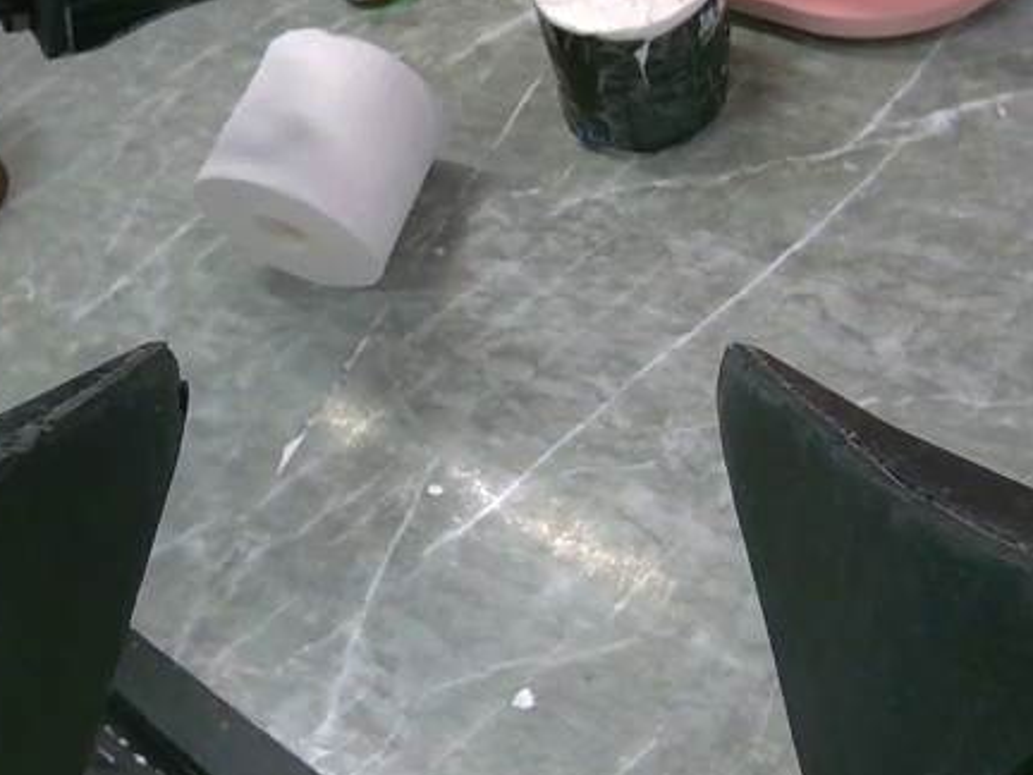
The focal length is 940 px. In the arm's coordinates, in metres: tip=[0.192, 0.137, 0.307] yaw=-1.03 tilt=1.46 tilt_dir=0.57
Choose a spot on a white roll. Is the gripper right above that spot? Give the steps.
White roll: pixel (326, 149)
Where the gripper would land: (680, 676)
Gap right in the picture ~ -0.143 m
Gap up in the picture ~ 0.244 m
Picture right, in the arm's axes = (cos(yaw), sin(yaw)) = (cos(-1.03), sin(-1.03)) = (0.515, -0.857)
Picture up, in the arm's axes = (-sin(yaw), cos(yaw)) = (0.857, 0.515)
Move = gap right * picture right + gap up * picture up = -0.143 * (0.515, -0.857) + 0.244 * (0.857, 0.515) = (0.135, 0.248) m
New position = tip + move = (0.192, 0.137) + (0.135, 0.248) = (0.327, 0.385) m
Distance to move = sqrt(0.135**2 + 0.248**2) = 0.282 m
Lined up (within 0.02 m)? 0.282 >= 0.02, so no
